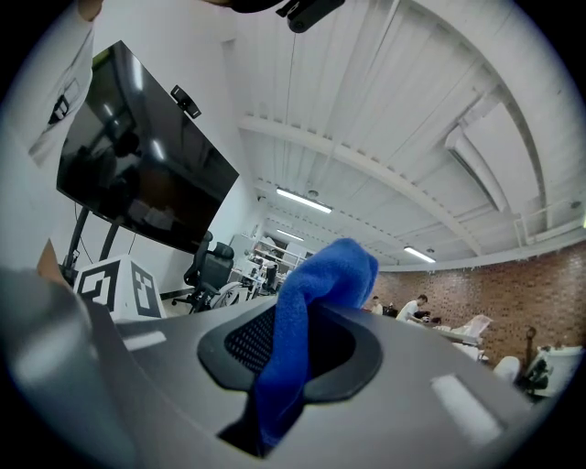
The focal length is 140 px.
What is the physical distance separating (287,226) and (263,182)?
1794 mm

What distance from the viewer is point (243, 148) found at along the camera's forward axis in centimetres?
222.0

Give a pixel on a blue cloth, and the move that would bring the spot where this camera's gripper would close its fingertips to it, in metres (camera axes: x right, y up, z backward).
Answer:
[292,332], offset (0.006, -0.007, 0.035)

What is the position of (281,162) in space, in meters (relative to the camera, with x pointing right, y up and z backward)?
(-0.243, 1.307, -2.492)

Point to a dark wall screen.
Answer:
[129,164]

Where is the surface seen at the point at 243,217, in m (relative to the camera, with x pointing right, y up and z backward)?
(-1.307, 0.334, -3.403)

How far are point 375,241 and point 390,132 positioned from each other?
329.7 centimetres

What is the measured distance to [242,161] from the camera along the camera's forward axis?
2386 mm

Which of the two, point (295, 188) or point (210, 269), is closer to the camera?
point (210, 269)

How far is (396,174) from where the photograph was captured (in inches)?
66.40

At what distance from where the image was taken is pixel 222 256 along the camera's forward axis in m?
1.662

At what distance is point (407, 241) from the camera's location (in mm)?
3191

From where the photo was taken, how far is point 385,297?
4269 millimetres

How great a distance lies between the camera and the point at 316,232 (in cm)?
447.4

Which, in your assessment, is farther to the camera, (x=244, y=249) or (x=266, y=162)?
(x=244, y=249)

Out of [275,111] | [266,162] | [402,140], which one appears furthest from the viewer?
[266,162]

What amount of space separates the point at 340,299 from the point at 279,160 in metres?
2.760

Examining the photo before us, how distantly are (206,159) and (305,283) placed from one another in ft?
3.409

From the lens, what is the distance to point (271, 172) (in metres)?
2.907
